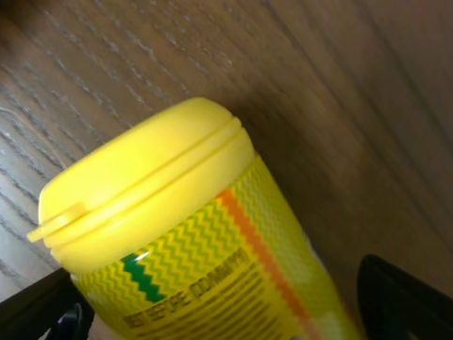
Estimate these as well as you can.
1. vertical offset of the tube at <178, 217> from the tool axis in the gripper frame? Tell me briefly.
Approximately 3.8 centimeters up.
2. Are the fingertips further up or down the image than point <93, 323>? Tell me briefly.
The fingertips are further up in the image.
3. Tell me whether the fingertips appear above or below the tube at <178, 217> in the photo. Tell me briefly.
In the photo, the fingertips are below the tube at <178, 217>.
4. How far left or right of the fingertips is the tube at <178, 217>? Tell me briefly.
That's 0.8 centimeters to the left.
